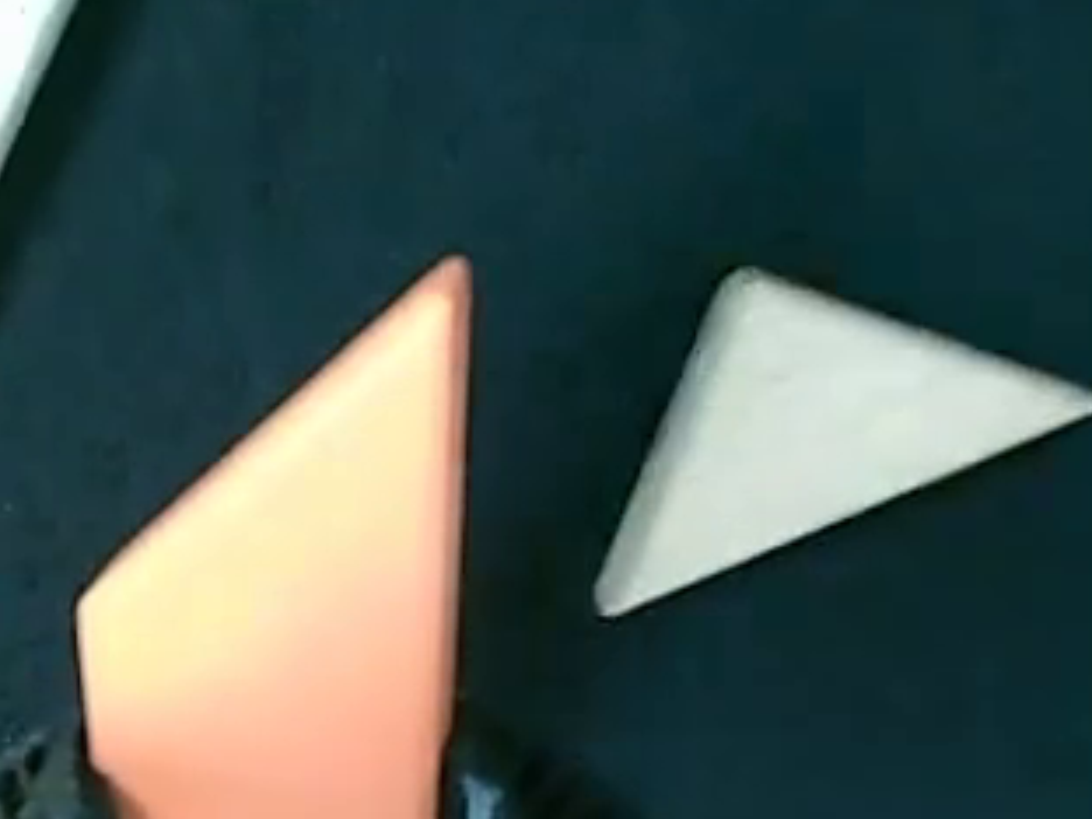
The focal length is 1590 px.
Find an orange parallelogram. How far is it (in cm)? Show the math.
Position in the image: (281, 673)
Edge pixels: (83, 678), (450, 691)
Span in the image = √((450 - 83)² + (691 - 678)²) = 367 px
Real span ≈ 2.9 cm
Depth = focal length × real span / span in the image = 1590 × 2.9 / 367 = 12.6 cm
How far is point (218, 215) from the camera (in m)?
0.15
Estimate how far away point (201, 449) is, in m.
0.16
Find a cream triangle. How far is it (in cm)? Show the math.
Position in the image: (817, 428)
Edge pixels: (754, 267), (857, 512)
Span in the image = √((857 - 754)² + (512 - 267)²) = 266 px
Real span ≈ 2.5 cm
Depth = focal length × real span / span in the image = 1590 × 2.5 / 266 = 14.9 cm
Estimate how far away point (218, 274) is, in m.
0.15
